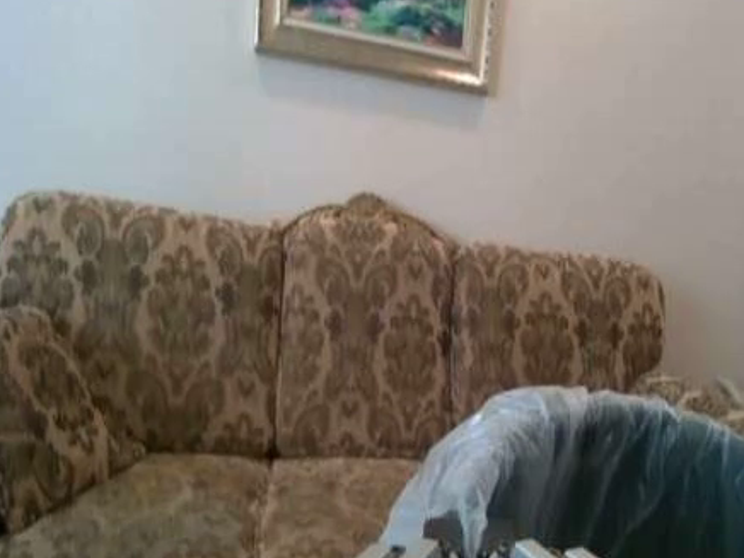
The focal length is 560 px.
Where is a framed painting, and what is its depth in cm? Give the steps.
Location: (383, 2)
Endpoints: (259, 2), (494, 13)
Apparent span = √((494 − 259)² + (13 − 2)²) = 235 px
Actual span ≈ 81.1 cm
Distance from the camera = focal length × actual span ÷ apparent span = 560 × 81.1 ÷ 235 = 193.3 cm
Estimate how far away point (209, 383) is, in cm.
159.2
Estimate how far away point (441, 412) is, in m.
1.751
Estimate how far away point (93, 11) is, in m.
1.748
